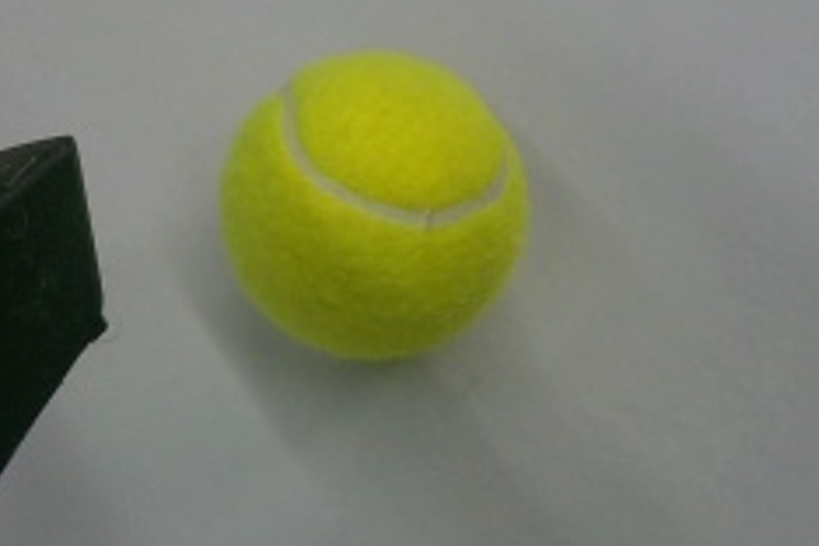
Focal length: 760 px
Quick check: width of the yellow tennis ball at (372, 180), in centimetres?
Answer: Roughly 6.0 centimetres.
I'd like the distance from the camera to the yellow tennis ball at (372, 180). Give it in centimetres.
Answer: Roughly 14.0 centimetres.
